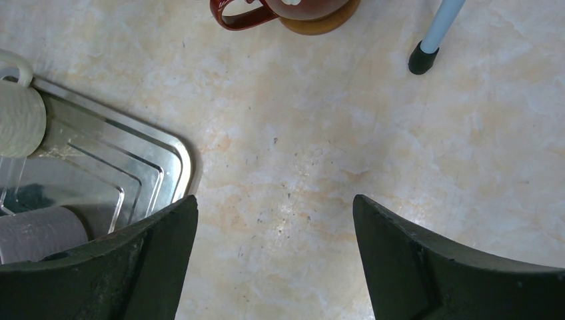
Relative to my fingers, the brown coaster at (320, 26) is on my right.
Only counting the approach direction, the brown coaster is forward of the fingertip plane by 7.5 in.
